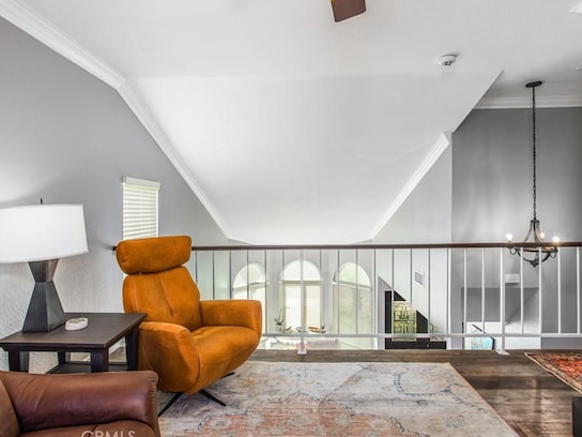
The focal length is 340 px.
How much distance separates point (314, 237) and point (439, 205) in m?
2.40

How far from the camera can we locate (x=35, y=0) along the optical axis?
2.01 meters

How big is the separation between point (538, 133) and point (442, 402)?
3216 mm

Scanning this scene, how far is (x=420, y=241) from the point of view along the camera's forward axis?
4229 mm

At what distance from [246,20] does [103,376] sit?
209 cm

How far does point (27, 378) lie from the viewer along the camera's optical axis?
55.9 inches

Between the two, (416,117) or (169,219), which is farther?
(169,219)

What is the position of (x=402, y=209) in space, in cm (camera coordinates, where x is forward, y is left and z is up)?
(466, -159, 13)

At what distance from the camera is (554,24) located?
213 centimetres

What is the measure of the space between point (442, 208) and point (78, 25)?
3.65 metres

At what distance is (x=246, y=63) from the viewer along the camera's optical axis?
9.00 feet

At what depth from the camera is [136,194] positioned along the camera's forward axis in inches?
132

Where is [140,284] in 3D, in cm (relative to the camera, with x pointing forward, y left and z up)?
(230, 100, -44)

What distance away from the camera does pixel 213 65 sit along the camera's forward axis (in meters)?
2.80

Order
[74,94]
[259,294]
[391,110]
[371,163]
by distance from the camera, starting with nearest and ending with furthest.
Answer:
1. [74,94]
2. [391,110]
3. [371,163]
4. [259,294]

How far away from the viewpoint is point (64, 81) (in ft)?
8.05

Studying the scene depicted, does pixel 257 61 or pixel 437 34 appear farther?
pixel 257 61

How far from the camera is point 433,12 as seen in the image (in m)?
2.00

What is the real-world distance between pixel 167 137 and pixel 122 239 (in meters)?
1.27

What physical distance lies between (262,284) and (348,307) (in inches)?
88.4

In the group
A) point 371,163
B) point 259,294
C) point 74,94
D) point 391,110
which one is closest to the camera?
point 74,94

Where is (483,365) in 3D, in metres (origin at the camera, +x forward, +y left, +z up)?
(2.60, -1.54, -1.18)

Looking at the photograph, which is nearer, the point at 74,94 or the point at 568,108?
the point at 74,94
